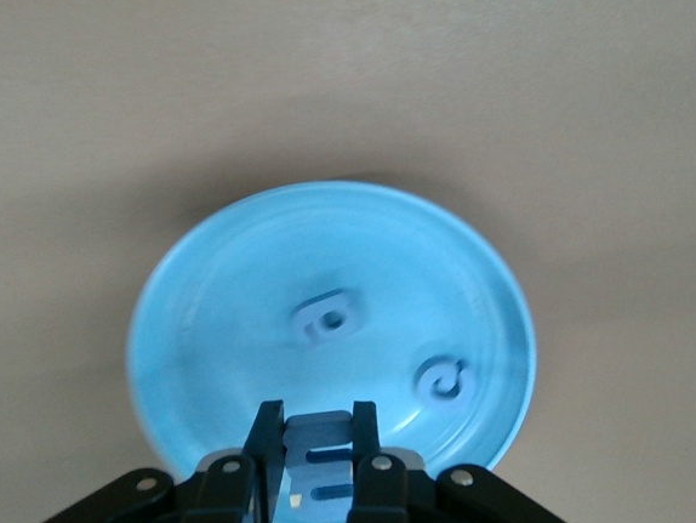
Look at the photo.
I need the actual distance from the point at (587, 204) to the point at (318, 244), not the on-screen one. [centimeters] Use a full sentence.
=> The distance of the point at (587, 204) from the point at (318, 244) is about 13.3 centimetres.
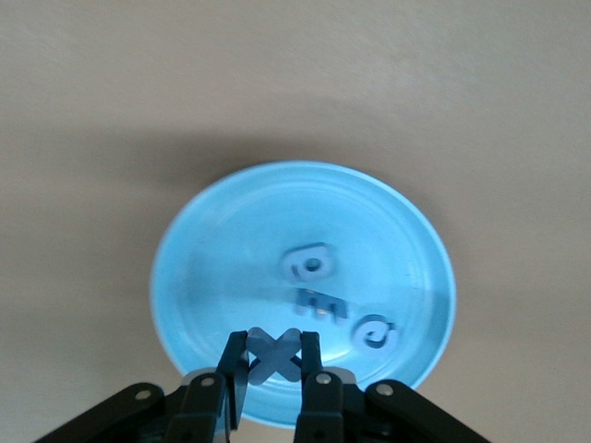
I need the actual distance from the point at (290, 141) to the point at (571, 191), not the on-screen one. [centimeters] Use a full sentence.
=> The distance of the point at (290, 141) from the point at (571, 191) is about 18.2 centimetres.
